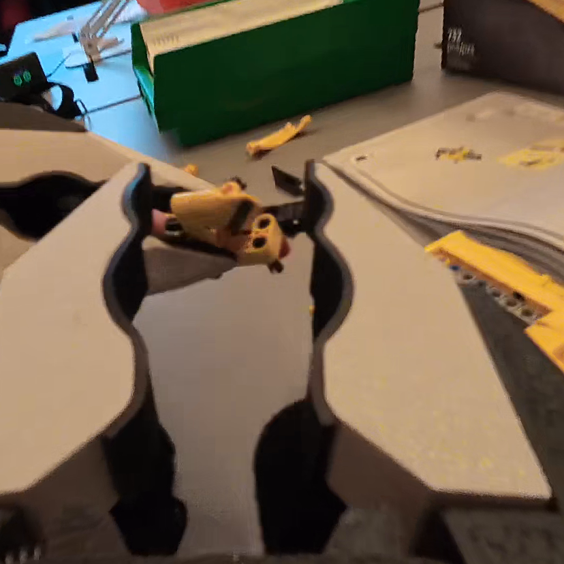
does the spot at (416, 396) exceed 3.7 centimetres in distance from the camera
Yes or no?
yes
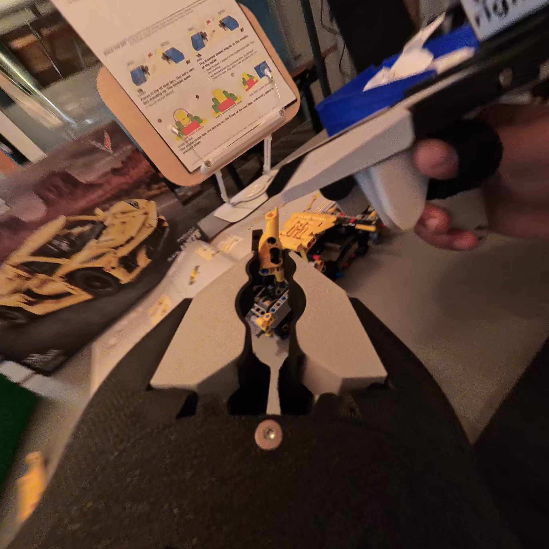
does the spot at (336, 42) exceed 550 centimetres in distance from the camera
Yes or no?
no
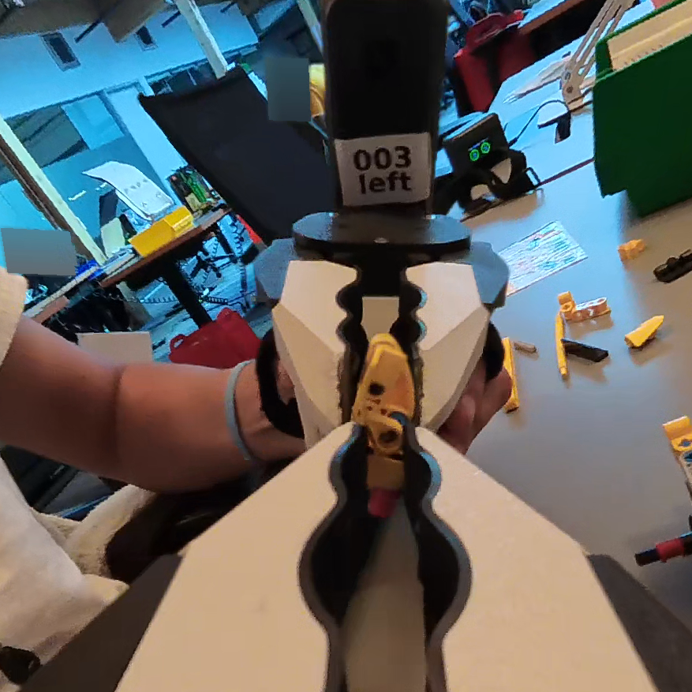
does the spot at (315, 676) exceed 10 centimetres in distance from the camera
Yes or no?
no
